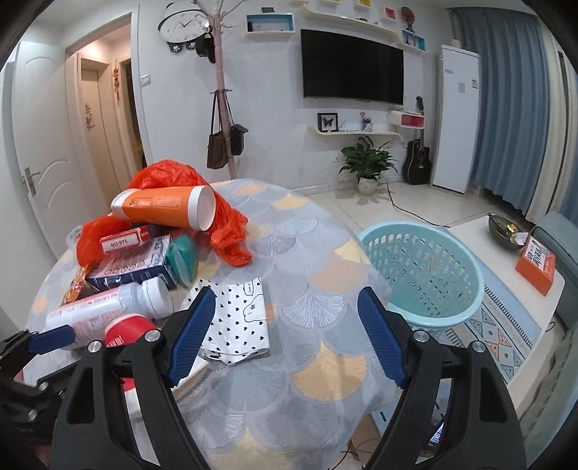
The camera is separated from the point at (x=362, y=106) by 6 feet.
Of the point at (x=408, y=171) and the point at (x=234, y=65), the one with the larger depth is the point at (x=408, y=171).
The nearer to the camera, of the point at (x=352, y=59) and the point at (x=187, y=387), is the point at (x=187, y=387).
Weighing the point at (x=262, y=160) against the point at (x=361, y=334) for camera distance, the nearer is the point at (x=361, y=334).
